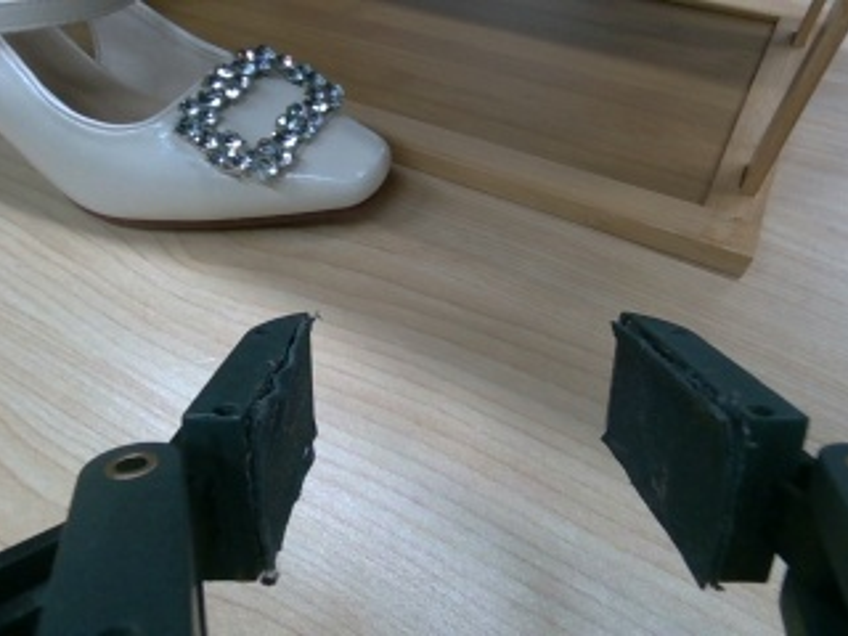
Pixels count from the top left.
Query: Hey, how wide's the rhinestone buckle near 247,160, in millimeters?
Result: Approximately 39 millimeters
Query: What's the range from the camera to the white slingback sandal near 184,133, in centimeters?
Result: Approximately 18.4 centimeters
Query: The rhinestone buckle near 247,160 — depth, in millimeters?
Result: Approximately 184 millimeters
